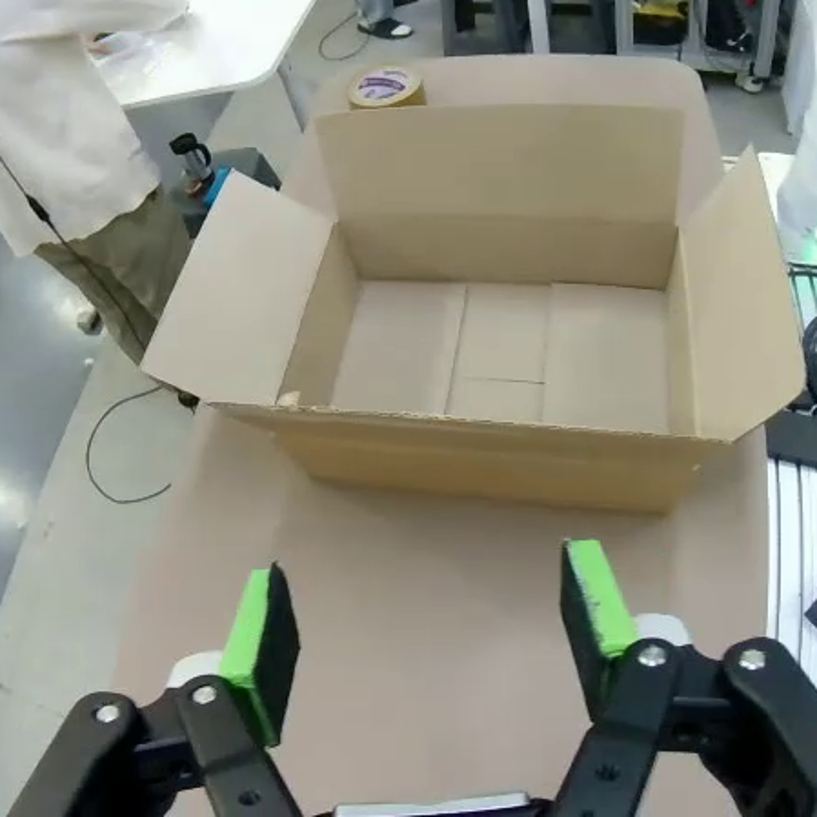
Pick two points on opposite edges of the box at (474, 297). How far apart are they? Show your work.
Actual span ≈ 34.9 cm
Opposite edges: (474, 106), (474, 495)
Span in pixels = 495 - 106 = 389 px
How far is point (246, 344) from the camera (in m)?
0.57
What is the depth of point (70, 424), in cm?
186.7
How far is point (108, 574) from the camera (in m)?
1.58
